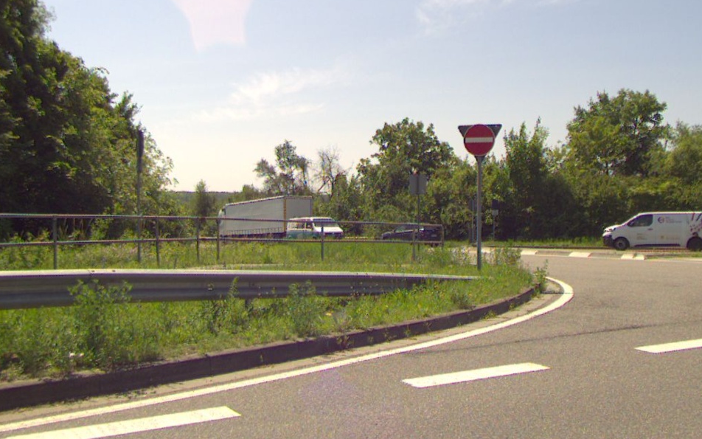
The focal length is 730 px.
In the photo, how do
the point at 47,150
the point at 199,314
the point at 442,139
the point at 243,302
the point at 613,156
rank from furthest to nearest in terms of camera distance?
1. the point at 442,139
2. the point at 613,156
3. the point at 47,150
4. the point at 243,302
5. the point at 199,314

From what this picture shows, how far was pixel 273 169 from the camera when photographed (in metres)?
73.6

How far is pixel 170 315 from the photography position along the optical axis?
290 inches

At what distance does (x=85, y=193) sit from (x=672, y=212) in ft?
89.4

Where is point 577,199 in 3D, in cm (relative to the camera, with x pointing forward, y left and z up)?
(4558, -1378, 120)

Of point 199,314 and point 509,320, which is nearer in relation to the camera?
point 199,314

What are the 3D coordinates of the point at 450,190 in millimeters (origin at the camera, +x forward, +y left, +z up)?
(50650, -6768, 1931)

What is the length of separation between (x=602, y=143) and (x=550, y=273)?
3575cm

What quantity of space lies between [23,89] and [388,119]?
41153 mm

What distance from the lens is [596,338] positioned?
310 inches

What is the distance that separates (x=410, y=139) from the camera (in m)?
60.2

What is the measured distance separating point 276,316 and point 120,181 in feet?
75.8

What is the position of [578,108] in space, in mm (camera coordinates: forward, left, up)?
(54268, -16597, 7808)

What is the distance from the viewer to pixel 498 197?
48.3m

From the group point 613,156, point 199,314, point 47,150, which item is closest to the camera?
point 199,314

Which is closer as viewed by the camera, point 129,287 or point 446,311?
point 129,287

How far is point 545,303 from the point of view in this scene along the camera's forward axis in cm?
1048

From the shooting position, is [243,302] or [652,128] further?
[652,128]

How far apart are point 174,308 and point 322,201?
5556cm

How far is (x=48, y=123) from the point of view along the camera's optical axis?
26969 mm

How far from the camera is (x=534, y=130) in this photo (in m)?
45.8

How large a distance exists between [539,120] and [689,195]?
30.4 ft

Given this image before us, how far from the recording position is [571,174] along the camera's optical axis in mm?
46435
